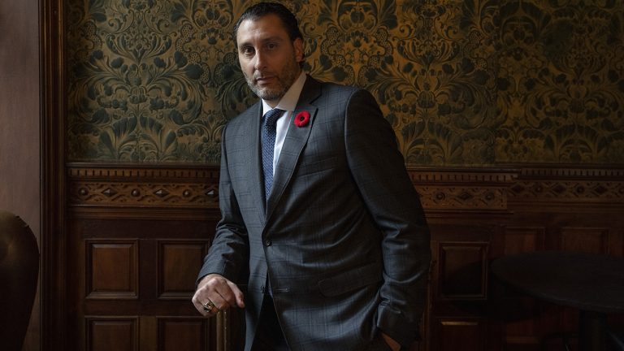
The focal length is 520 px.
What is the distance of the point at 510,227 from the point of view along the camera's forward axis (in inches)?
94.5

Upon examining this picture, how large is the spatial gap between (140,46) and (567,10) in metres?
1.86

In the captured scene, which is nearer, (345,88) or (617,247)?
(345,88)

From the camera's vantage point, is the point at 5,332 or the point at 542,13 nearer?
the point at 5,332

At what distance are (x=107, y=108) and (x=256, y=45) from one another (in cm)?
83

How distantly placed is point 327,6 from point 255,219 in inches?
37.9

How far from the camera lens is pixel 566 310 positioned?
7.93 ft

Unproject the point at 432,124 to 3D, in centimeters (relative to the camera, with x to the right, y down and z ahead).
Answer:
(48, -20, 206)

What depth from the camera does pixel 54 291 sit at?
2.05 m

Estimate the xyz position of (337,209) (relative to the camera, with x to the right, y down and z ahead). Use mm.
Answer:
(72, 95, 1450)

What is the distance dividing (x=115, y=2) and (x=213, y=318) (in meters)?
1.31

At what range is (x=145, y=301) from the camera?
2094mm

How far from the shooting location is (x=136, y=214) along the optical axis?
2061 millimetres

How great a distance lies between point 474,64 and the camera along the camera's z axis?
2047 mm

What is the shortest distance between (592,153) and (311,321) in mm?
1666

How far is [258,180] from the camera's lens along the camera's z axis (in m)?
1.52

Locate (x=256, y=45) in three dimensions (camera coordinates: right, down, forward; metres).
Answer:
(-0.16, -0.38, 1.52)

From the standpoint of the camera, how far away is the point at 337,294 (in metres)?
1.43

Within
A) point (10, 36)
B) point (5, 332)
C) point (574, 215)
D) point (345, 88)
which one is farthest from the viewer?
point (574, 215)

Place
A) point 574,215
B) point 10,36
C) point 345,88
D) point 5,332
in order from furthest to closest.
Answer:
point 574,215 → point 10,36 → point 345,88 → point 5,332

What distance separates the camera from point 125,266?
209 centimetres

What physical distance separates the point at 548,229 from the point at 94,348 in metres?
2.05

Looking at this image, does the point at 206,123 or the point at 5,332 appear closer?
the point at 5,332
